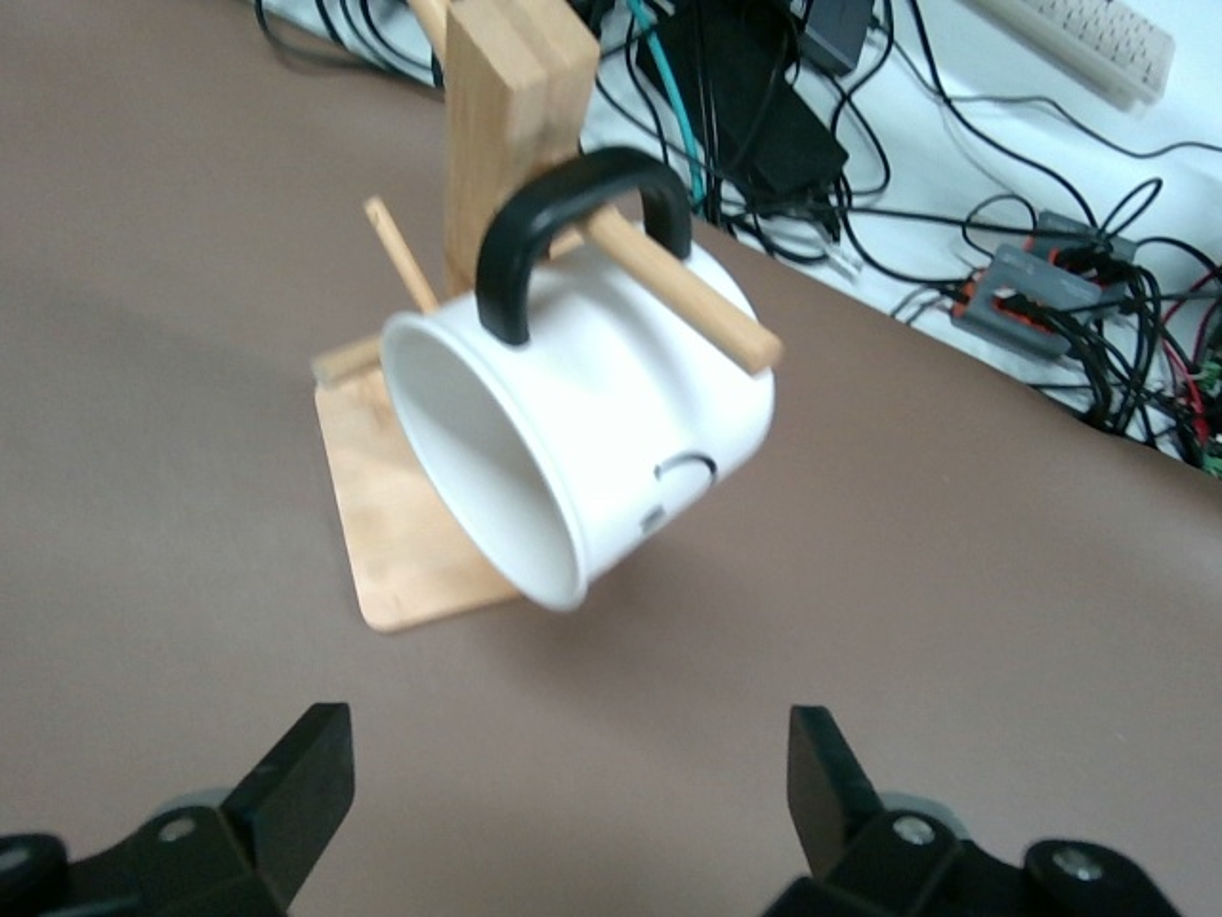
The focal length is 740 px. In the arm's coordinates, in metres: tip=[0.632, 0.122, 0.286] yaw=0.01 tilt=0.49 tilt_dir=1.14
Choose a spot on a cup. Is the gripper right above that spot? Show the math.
Cup: at (566, 411)
Where the gripper would land: (494, 742)
Gap right in the picture: about -0.002 m
Gap up in the picture: about 0.079 m
Picture right, in the arm's axes = (cos(yaw), sin(yaw)) = (cos(0.01), sin(0.01)) = (1.000, 0.010)
Picture up, in the arm's axes = (-sin(yaw), cos(yaw)) = (-0.010, 1.000)
Move = gap right * picture right + gap up * picture up = -0.002 * (1.000, 0.010) + 0.079 * (-0.010, 1.000) = (-0.003, 0.079) m
New position = tip + move = (0.632, 0.122) + (-0.003, 0.079) = (0.629, 0.201) m
Length of the move = sqrt((-0.003)^2 + 0.079^2) = 0.079 m
Lined up (within 0.02 m)? 0.079 >= 0.02, so no
